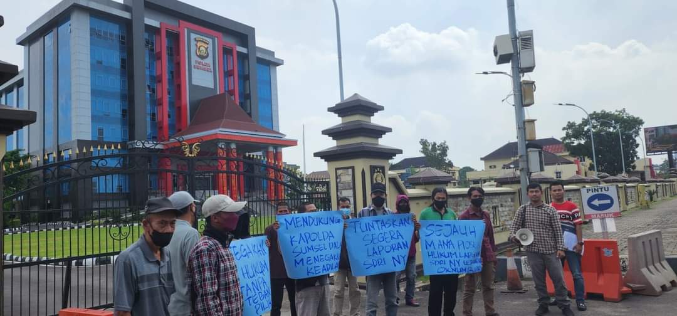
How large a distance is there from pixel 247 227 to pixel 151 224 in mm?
1724

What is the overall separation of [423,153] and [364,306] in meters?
58.8

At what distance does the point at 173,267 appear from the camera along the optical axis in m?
3.35

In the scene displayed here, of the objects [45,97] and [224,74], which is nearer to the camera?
[45,97]

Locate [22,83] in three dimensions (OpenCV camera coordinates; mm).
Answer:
(-32819, -7709, 46906)

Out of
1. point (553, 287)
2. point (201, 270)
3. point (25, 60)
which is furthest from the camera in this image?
point (25, 60)

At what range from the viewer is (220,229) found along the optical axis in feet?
10.8

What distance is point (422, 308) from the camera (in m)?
7.09

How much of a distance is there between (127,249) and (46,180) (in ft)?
13.5

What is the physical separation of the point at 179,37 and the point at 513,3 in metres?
36.0

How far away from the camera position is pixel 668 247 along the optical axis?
12.8 metres

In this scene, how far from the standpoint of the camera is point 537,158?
941 cm

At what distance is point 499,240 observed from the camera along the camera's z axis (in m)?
12.4

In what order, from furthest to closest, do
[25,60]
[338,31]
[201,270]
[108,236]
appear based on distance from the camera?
[25,60] → [338,31] → [108,236] → [201,270]

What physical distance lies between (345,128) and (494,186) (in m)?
8.73

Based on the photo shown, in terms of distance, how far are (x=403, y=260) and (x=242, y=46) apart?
152 ft

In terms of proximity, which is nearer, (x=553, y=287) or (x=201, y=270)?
(x=201, y=270)

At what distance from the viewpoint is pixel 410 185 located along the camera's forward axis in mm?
11062

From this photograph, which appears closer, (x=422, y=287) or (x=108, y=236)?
(x=422, y=287)

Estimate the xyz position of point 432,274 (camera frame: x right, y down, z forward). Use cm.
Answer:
(121, 149, 578)

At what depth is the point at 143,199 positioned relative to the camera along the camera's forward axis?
18891 millimetres

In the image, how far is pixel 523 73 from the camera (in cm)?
968

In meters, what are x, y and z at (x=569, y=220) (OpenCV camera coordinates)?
(3.45, 0.93, 6.76)
